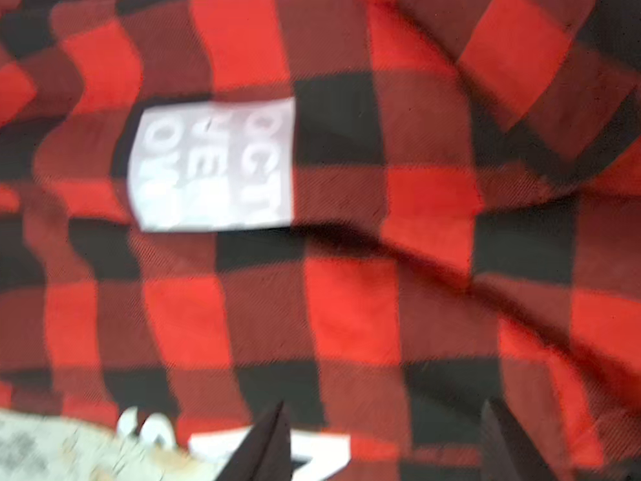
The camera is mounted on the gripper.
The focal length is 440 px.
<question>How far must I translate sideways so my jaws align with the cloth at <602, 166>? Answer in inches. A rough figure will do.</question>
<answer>Right 3 in.</answer>
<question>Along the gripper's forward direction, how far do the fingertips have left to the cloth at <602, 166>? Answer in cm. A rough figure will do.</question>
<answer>About 9 cm.</answer>
